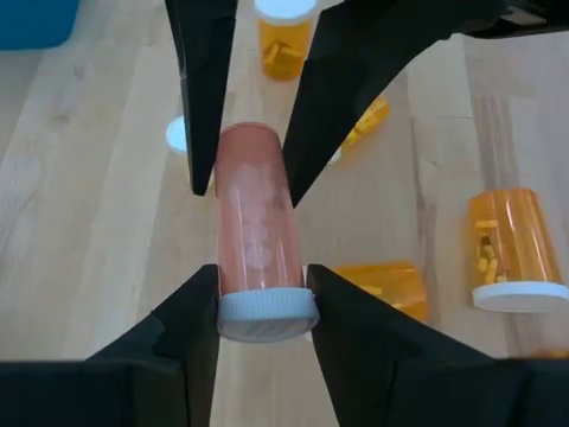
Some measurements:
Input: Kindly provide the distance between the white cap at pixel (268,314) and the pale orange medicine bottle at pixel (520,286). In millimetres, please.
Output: Best guess: 190 mm.
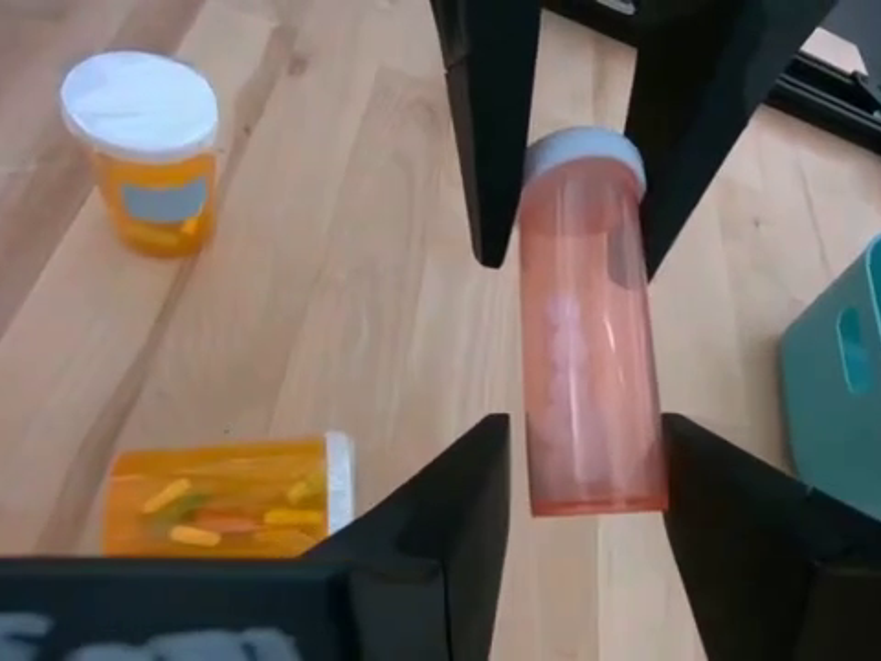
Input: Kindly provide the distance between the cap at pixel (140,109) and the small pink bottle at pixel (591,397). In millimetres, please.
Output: Best guess: 193 mm.
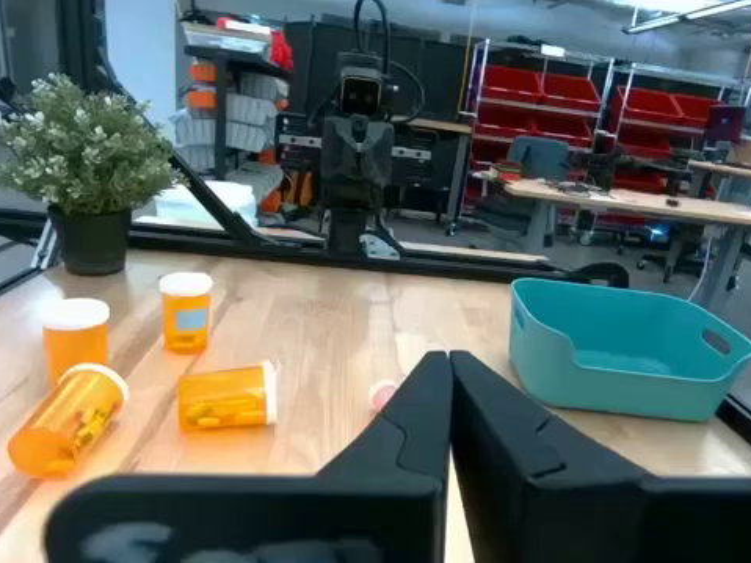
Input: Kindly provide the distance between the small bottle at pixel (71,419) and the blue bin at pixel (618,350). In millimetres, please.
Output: Best guess: 512 mm.
